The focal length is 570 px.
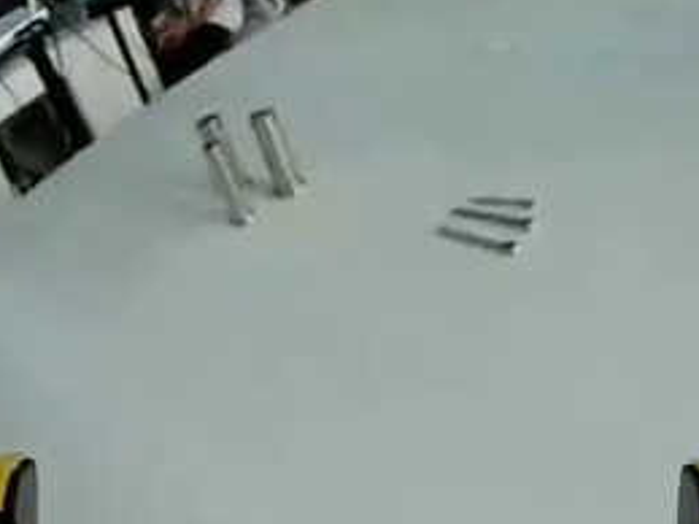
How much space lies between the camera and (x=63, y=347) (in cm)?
34.5

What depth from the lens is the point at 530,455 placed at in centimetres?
20.5

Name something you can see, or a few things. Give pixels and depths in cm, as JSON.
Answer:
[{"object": "metal pins", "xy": [271, 152], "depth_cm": 39.6}]

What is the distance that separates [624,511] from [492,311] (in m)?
0.121

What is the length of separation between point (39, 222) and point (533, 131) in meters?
0.478

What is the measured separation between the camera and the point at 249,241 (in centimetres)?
38.3

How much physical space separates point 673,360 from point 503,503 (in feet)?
0.313

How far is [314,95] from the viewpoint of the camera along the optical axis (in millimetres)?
569

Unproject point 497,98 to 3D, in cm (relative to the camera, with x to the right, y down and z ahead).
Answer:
(12.4, -13.3, 44.7)

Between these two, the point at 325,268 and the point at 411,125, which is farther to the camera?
the point at 411,125

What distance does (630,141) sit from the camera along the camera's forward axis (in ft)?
1.137

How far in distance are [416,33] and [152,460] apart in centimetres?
56.7

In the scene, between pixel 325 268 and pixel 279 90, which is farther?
pixel 279 90

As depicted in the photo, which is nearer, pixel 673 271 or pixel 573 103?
pixel 673 271

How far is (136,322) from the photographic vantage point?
1.128ft

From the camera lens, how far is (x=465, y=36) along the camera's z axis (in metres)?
0.593

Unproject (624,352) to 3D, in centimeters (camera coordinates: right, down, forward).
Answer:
(12.0, 4.1, 22.7)

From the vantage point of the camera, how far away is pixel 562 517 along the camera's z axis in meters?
0.181
